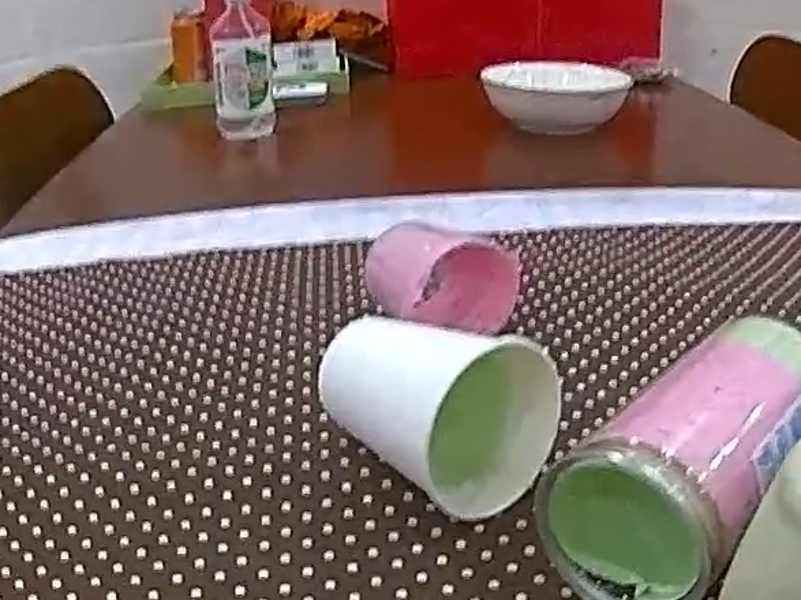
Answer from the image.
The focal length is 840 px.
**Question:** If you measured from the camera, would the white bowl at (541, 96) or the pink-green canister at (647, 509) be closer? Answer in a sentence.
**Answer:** That's the pink-green canister.

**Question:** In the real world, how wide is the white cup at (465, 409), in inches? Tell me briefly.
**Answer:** Looks like 2.5 inches.

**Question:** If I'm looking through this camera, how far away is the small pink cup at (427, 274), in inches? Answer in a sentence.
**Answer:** It's about 17.0 inches away.

